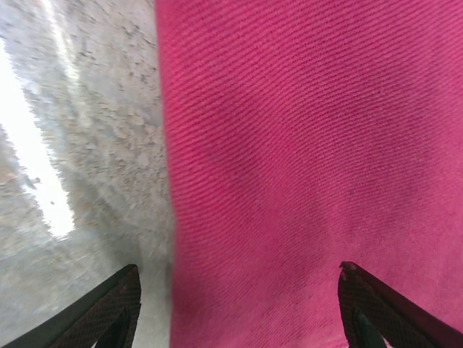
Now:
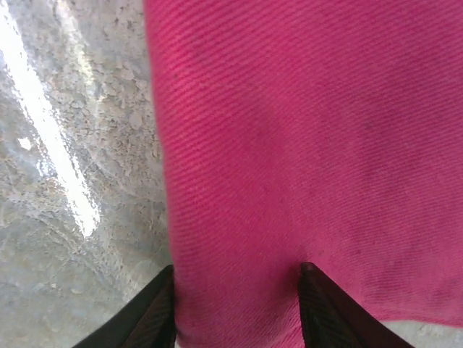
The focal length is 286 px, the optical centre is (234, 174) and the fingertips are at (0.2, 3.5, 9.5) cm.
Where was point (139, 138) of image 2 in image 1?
[145, 175]
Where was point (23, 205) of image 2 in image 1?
[32, 235]
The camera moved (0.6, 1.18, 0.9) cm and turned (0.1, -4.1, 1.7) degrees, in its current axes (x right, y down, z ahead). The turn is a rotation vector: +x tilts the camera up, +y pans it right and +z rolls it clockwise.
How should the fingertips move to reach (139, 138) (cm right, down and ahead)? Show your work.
Same point in image 1: (145, 175)
Lens distortion: small
With the camera's turn undone = (145, 175) rotated by (-0.1, 4.1, -1.7) degrees = (167, 178)
Disparity in y = 178 − 138 = 40 px
Pixels from centre = 178 − 174 = 4 px
Depth = (focal length × move down − pixels from centre × move ahead) ÷ disparity = (286 × 1.18 − 4 × 0.9) ÷ 40 = (337.48 − 3.6) ÷ 40 = 333.88 ÷ 40 = 8.3 cm
Right of the camera = (x − centre x) × depth ÷ focal length = (139 − 234) × 8.3 ÷ 286 = -2.8 cm
Down from the camera = (y − centre y) × depth ÷ focal length = (138 − 174) × 8.3 ÷ 286 = -1.0 cm
Offset = (right, down, depth) − fingertips = (-2.8, -1.0, 8.3) − (0.2, 3.5, 9.5) = (-3.0, -4.5, -1.2) cm
Between the fingers? no
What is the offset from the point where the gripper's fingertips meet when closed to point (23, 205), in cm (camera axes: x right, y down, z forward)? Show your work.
Same point in image 1: (32, 235)
Lens distortion: small
With the camera's turn undone = (32, 235) rotated by (-0.1, 4.1, -1.7) degrees = (63, 238)
Disparity in x = 63 − 23 = 40 px
Pixels from centre = 63 − 234 = -171 px
Depth = (focal length × move right − pixels from centre × move ahead) ÷ disparity = (286 × 0.6 − (-171) × 0.9) ÷ 40 = (171.6 − (-153.9)) ÷ 40 = 325.5 ÷ 40 = 8.1 cm
Right of the camera = (x − centre x) × depth ÷ focal length = (23 − 234) × 8.1 ÷ 286 = -6.0 cm
Down from the camera = (y − centre y) × depth ÷ focal length = (205 − 174) × 8.1 ÷ 286 = 0.9 cm
Offset = (right, down, depth) − fingertips = (-6.0, 0.9, 8.1) − (0.2, 3.5, 9.5) = (-6.2, -2.6, -1.4) cm
Between the fingers? no
